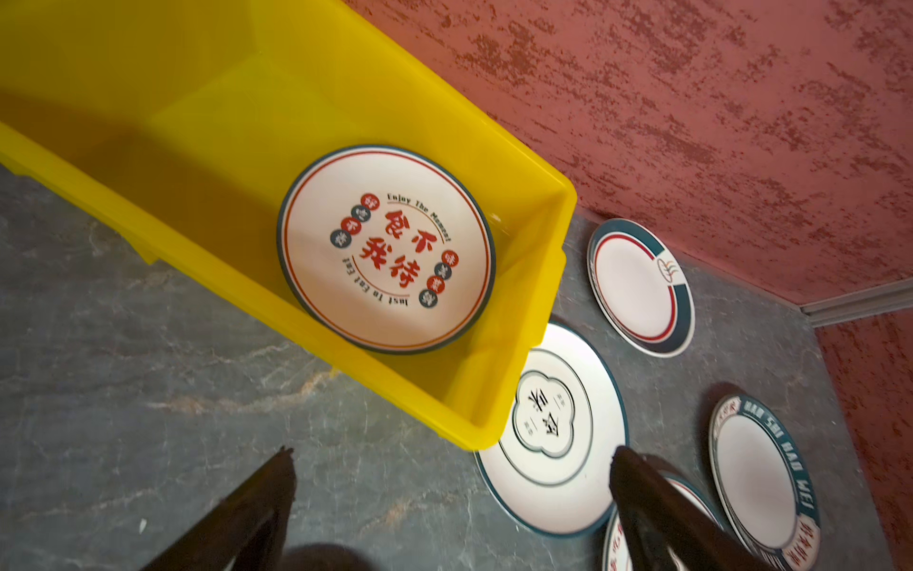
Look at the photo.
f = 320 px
(1) If you kept only the pixel columns with index below width / 2, would the part of the yellow plastic bin at pixel (172, 108) still be visible?
Solution: yes
(2) Which side should I shove the yellow plastic bin at pixel (172, 108) from, right or left, so it slides out of the frame across the closer side edge?
Solution: right
